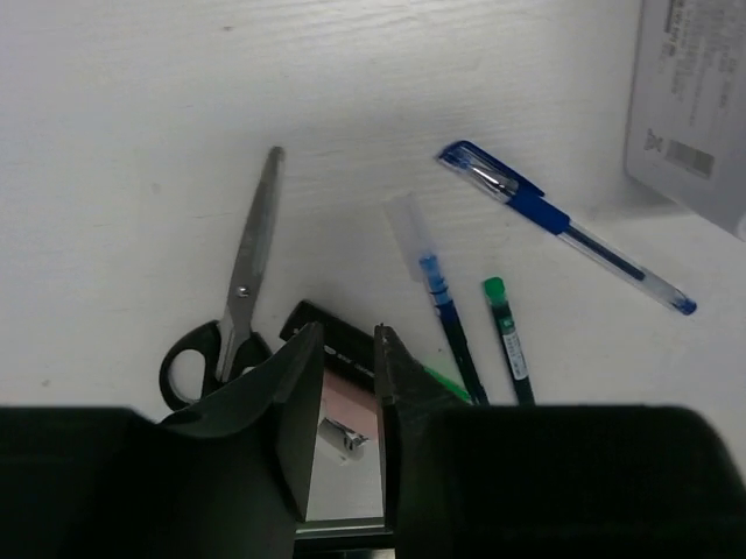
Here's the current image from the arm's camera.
Prompt: In the approach direction, what's the distance between the fingertips and the green-tipped black marker? Answer in a sentence.
Response: Along where the gripper points, the separation between its tips and the green-tipped black marker is 2.3 in.

Prompt: Which way must you shift to be aligned with the green-tipped black marker: left or right? Answer in a sentence.
Response: Relative to my fingers, the green-tipped black marker is on my right.

